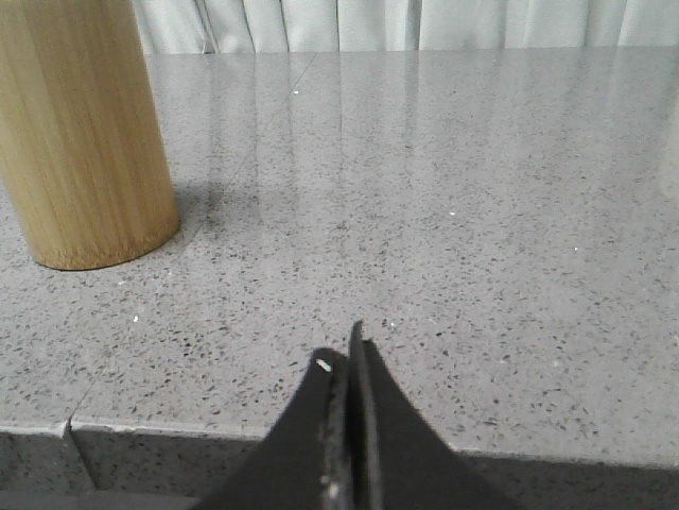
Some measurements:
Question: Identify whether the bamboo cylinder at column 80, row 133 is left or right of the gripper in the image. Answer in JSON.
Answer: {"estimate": "left"}

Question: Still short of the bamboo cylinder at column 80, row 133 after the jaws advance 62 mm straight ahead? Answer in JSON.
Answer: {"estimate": true}

